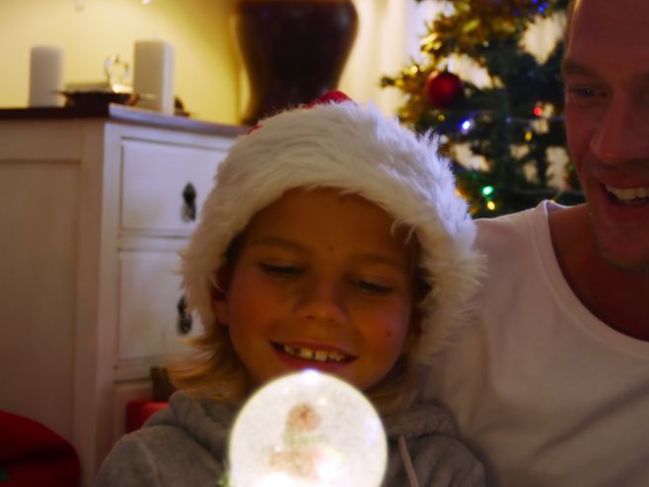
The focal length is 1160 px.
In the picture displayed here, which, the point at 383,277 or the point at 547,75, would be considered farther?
the point at 547,75

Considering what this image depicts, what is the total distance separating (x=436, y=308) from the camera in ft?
4.28

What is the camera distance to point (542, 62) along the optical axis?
3.15 m

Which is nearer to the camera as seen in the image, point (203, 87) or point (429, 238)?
point (429, 238)

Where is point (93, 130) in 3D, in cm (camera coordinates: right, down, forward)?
(-50, -25, 253)

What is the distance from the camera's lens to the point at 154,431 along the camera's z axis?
123cm

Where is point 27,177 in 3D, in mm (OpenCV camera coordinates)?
(-675, -150, 2630)

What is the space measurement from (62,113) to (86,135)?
8 centimetres

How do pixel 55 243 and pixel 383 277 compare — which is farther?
pixel 55 243

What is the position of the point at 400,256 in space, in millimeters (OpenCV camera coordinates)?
(83, 14, 1265)

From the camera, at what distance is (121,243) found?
8.45 ft

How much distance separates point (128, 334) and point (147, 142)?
44 cm

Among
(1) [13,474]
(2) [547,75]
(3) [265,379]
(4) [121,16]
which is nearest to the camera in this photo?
(3) [265,379]

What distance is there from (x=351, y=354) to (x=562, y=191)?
166 cm

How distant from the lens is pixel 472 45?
9.64ft

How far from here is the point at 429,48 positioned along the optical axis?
120 inches

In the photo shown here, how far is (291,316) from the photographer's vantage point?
1147 millimetres

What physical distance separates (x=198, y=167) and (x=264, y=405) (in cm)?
234

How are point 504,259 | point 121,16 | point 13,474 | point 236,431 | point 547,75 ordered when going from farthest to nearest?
point 121,16, point 547,75, point 13,474, point 504,259, point 236,431

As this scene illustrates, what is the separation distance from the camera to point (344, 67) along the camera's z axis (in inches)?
134

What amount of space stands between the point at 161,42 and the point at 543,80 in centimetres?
96

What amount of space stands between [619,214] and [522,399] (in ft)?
0.82

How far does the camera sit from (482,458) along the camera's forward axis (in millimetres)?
1405
